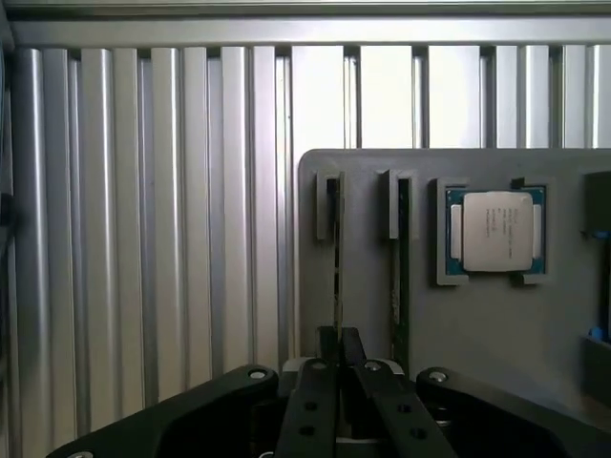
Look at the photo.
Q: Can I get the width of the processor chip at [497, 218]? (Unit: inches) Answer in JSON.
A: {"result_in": 1.5}
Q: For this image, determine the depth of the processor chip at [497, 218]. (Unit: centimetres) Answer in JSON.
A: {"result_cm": 19.6}
